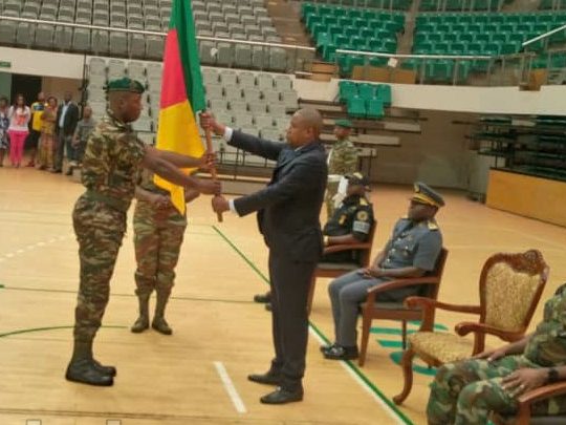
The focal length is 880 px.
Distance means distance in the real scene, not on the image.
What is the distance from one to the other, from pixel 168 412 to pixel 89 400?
0.46 metres

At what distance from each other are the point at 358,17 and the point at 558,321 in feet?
68.5

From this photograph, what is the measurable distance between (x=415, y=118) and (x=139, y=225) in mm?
15924

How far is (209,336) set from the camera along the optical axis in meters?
6.43

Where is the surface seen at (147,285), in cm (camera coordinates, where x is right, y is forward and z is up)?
(-99, 637, -53)

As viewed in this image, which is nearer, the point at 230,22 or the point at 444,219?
the point at 444,219

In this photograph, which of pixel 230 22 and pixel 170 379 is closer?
pixel 170 379

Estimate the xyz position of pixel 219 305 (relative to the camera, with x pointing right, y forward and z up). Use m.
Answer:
(-0.54, 7.46, -0.79)

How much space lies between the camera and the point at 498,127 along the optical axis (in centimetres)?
1971

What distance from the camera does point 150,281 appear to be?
20.9 feet

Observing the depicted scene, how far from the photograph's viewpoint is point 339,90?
20.0m

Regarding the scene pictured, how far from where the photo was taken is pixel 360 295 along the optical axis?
19.7ft

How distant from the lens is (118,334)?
20.5ft

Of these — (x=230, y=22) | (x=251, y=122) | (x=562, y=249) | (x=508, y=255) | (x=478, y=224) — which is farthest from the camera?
(x=230, y=22)

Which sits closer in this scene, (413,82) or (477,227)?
(477,227)

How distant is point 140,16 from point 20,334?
15.9 metres

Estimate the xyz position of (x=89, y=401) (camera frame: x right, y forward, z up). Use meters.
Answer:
(-1.07, 4.83, -1.04)

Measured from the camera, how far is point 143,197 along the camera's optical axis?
5.99 m

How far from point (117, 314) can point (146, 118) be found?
1128 centimetres

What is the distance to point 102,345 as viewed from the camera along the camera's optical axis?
19.4ft

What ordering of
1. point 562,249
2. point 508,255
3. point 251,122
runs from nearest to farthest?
point 508,255
point 562,249
point 251,122

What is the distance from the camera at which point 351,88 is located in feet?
65.5

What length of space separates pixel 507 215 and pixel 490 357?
43.8 ft
